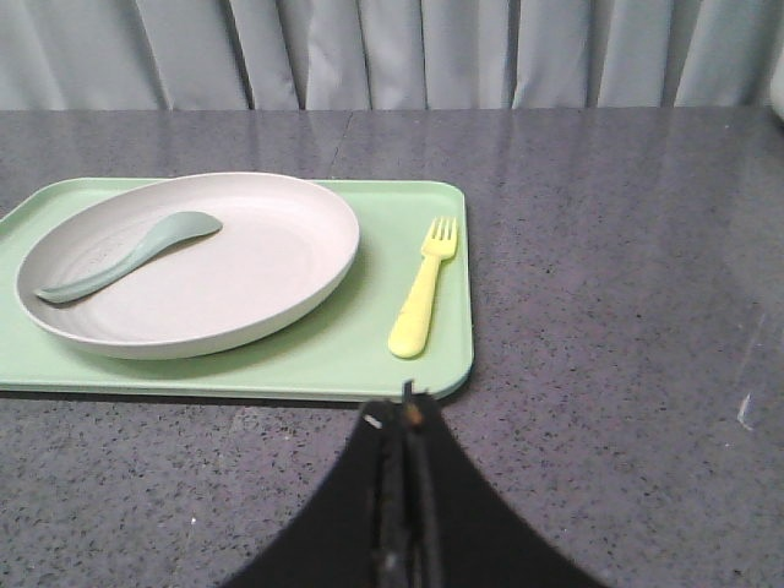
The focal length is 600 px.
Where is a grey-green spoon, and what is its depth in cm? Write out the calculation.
Location: (132, 257)
Opposite edges: (41, 299), (210, 215)
Size in pixels = √((210 − 41)² + (299 − 215)²) = 189 px
True size ≈ 13.5 cm
Distance from the camera = focal length × true size ÷ size in pixels = 600 × 13.5 ÷ 189 = 42.9 cm
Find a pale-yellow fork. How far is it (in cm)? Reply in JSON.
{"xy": [423, 288], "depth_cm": 39.4}
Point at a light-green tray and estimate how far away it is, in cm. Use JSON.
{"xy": [355, 343], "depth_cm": 36.4}
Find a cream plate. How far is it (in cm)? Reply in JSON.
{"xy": [190, 261], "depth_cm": 44.3}
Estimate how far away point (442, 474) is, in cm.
8.4
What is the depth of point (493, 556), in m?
0.07
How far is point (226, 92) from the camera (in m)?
0.74
